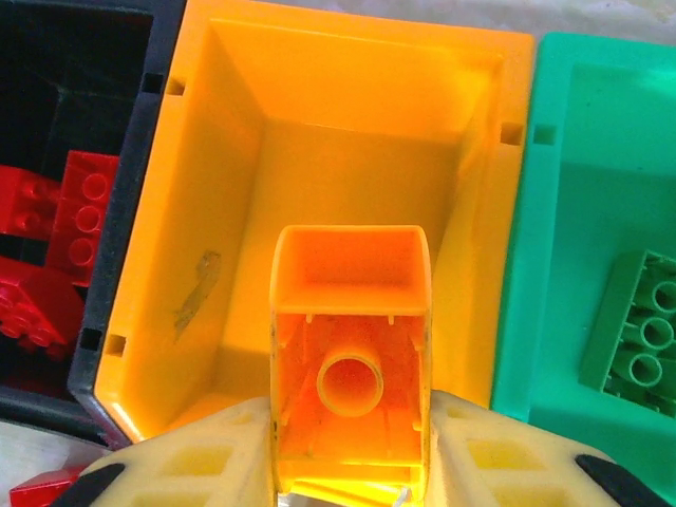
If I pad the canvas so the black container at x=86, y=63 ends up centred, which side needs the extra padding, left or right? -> left
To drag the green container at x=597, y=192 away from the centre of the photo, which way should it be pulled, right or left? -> right
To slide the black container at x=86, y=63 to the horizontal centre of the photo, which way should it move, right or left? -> right
